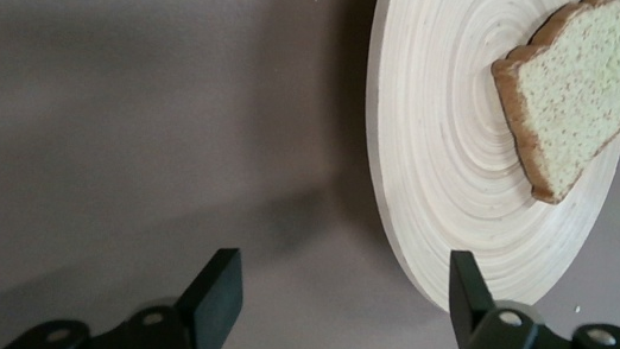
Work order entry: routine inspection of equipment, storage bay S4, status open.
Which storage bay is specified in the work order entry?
Storage bay S4
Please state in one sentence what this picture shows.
The picture shows a slice of bread on a pale, round, wood-like plate, with two black gripper fingers at the lower edge.
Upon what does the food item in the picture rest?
A pale round plate
How far should I advance the hand so its fingertips are level with the bread at (576, 95)? Tell me briefly.
About 6.9 inches along the axis.
you're the gripper. is the plate at (466, 59) less than 10 inches from your fingertips? Answer yes or no.
Yes.
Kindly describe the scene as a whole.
A pale round plate with concentric ring markings lies on a plain grey surface, partly cut off by the right edge of the picture. A slice of bread with a brown crust rests on it. Two black gripper fingers extend into view from the bottom, and soft shadows fall across the surface.
